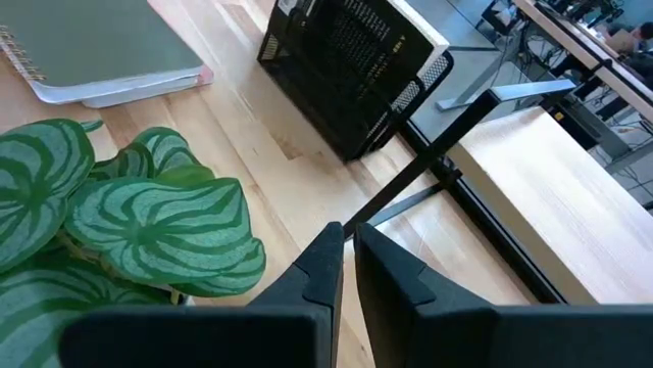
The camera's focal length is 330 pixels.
<question>Find the depth of point [334, 290].</question>
<answer>Around 0.064 meters.</answer>
<question>Say the depth of point [528, 146].</question>
<answer>Around 0.255 meters.</answer>
<question>Who's farther from the camera here, point [519, 109] or point [502, 237]?</question>
<answer>Point [502, 237].</answer>
<question>depth of point [602, 216]</question>
<answer>Around 0.241 meters.</answer>
<question>How far does point [602, 216] sit from point [502, 237]?</question>
<answer>Around 0.176 meters.</answer>
<question>Verify: point [434, 169] has smaller depth from the camera than point [304, 156].</question>
<answer>Nope.</answer>
<question>Q: distance between point [434, 169] and point [519, 109]?</question>
<answer>Around 0.162 meters.</answer>
<question>Distance from point [304, 156] to point [334, 290]?</question>
<answer>Around 0.293 meters.</answer>
